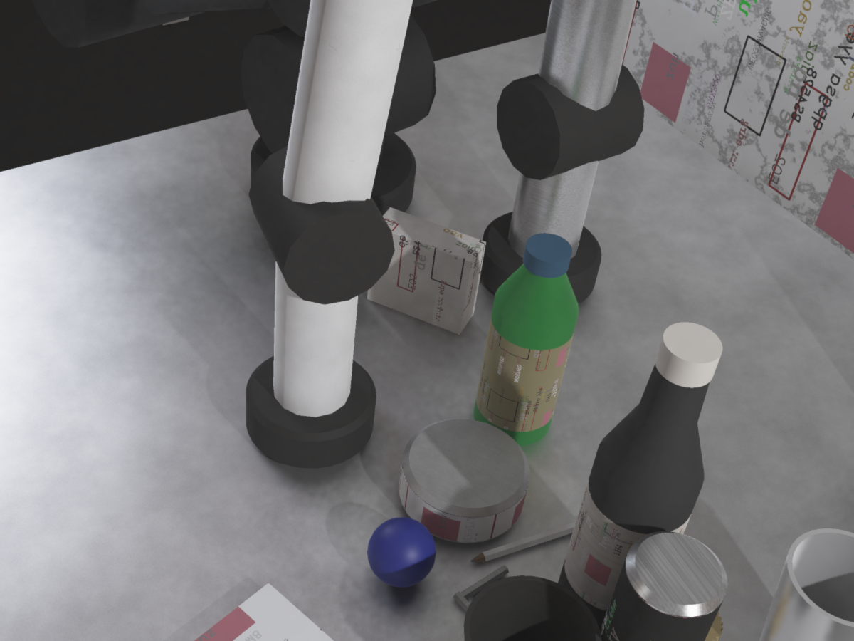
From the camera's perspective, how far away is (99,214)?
983mm

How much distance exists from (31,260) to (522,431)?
415mm

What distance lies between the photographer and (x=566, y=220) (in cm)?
91.1

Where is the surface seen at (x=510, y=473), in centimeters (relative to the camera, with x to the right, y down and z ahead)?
(5.5, 10.1, 77.0)

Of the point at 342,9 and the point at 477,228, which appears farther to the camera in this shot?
the point at 477,228

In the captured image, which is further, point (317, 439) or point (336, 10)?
point (317, 439)

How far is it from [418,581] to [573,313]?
0.201 m

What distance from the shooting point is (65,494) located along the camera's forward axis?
76.4 centimetres

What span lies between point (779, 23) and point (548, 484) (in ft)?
2.049

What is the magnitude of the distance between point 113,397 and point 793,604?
47.4cm

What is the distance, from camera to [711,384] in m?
0.905

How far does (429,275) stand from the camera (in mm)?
893

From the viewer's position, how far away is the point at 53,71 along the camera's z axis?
2.703 meters

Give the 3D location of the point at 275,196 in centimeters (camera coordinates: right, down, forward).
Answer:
(-9.0, -7.3, 69.4)

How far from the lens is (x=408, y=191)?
1.012 m

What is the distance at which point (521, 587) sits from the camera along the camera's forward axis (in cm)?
66.3

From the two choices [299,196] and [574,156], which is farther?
[574,156]

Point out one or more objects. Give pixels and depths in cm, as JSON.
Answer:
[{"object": "hex key", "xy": [478, 586], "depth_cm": 73.8}, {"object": "ball", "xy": [401, 552], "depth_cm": 71.0}]
